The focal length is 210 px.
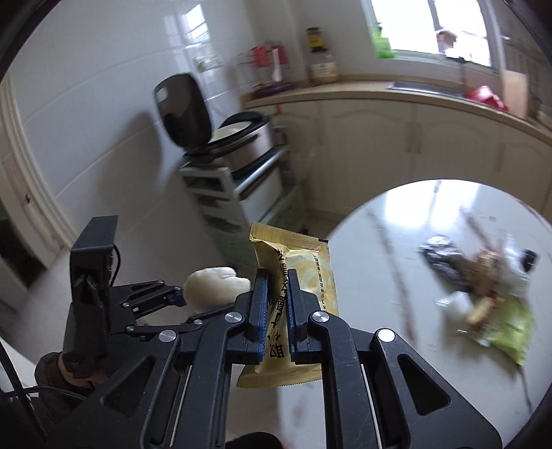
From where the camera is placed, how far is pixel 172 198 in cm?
81.8

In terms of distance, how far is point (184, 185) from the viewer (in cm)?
85.3

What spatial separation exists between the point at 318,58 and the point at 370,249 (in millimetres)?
1279

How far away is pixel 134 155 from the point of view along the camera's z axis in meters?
0.637

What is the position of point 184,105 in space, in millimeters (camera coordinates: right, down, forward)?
(-259, -344, 520)

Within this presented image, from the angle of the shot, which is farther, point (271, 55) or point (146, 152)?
point (271, 55)

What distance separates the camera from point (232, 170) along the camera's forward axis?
701 mm

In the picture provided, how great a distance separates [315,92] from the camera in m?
0.800

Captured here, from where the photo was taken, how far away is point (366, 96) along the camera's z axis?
68.7 centimetres

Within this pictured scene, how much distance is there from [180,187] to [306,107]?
25.81 inches

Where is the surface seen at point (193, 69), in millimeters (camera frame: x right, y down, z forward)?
(-352, -678, 720)

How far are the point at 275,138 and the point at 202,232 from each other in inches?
21.55

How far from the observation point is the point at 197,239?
3.179 feet

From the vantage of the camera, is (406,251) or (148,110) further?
(148,110)

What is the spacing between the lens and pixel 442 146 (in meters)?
0.623

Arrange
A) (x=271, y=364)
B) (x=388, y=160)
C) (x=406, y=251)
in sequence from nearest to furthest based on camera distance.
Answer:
(x=271, y=364)
(x=406, y=251)
(x=388, y=160)

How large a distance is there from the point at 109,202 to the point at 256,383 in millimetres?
777

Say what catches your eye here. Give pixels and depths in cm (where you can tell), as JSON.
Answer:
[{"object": "bread", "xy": [214, 287]}, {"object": "round white table", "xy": [397, 276], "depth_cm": 20.7}, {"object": "yellow snack wrapper", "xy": [304, 276]}]
